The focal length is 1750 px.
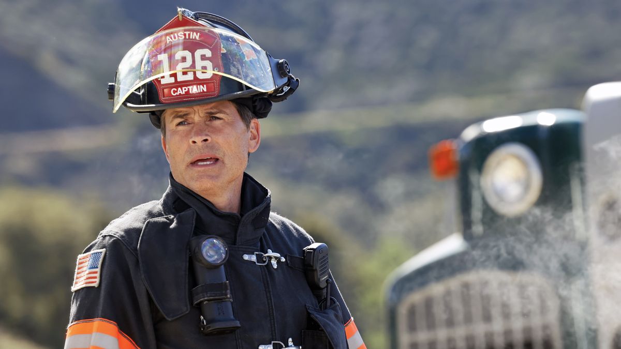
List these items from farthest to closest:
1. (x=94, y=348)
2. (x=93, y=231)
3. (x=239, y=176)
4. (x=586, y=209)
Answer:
1. (x=93, y=231)
2. (x=586, y=209)
3. (x=239, y=176)
4. (x=94, y=348)

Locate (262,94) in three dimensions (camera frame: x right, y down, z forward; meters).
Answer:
(-0.15, -0.25, 5.58)

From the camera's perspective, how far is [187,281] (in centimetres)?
486

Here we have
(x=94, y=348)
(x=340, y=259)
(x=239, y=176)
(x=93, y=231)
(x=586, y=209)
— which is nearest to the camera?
(x=94, y=348)

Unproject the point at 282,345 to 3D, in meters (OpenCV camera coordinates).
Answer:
(-0.08, 0.49, 5.07)

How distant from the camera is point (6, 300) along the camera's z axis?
3123cm

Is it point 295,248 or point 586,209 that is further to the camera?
point 586,209

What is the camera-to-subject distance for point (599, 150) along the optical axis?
423 inches

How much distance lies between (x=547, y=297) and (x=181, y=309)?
671cm

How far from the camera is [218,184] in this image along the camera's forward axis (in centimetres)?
526

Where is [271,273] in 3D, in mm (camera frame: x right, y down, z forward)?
(-116, 298, 5266)

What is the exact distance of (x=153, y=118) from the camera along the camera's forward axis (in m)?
5.52

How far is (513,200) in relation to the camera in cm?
1205

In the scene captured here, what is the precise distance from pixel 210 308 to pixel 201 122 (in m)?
0.71

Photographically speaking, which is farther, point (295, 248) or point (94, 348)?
point (295, 248)

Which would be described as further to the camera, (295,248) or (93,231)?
(93,231)

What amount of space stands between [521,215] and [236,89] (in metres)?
6.80

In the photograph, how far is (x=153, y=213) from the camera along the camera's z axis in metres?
5.16

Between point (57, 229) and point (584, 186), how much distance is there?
76.3ft

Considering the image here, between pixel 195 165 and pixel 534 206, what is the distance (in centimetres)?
678

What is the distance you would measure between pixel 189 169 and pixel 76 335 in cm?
76

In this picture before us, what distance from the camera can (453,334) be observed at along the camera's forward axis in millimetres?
12383

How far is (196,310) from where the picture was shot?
487 cm
